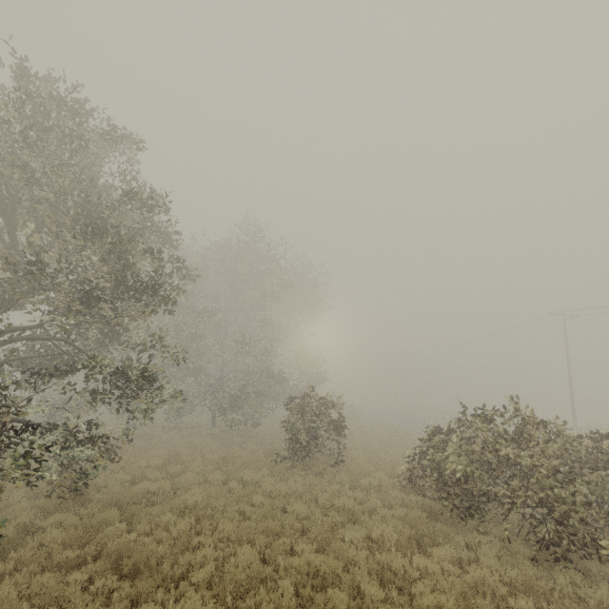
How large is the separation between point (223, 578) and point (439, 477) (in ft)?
25.2

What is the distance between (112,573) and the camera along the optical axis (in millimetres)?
5992

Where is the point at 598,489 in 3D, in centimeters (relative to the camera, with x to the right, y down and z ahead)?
(684, 431, 709)

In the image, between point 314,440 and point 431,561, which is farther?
point 314,440

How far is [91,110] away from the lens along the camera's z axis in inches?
347

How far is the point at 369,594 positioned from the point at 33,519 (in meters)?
8.08

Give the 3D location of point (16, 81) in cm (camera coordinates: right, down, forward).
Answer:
(-732, -567, 774)

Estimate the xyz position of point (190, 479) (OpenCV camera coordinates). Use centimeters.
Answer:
(-416, 639, 1114)

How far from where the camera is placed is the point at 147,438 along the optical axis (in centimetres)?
1877

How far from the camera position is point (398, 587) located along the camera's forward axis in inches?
231

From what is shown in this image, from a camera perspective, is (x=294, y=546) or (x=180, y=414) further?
(x=180, y=414)

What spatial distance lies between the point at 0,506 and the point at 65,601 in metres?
5.40

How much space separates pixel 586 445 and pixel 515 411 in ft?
7.10

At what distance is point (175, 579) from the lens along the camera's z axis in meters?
6.05

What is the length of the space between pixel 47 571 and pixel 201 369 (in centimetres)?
1646

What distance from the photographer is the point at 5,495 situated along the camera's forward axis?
30.2 ft

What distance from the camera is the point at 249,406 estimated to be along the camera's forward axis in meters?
20.5

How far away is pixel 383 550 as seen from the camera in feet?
24.7

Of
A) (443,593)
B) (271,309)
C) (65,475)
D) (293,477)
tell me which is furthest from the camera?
(271,309)

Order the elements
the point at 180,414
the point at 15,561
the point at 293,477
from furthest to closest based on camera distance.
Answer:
the point at 180,414, the point at 293,477, the point at 15,561

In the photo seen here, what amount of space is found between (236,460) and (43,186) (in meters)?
12.6

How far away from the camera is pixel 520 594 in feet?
18.8

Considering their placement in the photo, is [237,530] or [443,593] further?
[237,530]
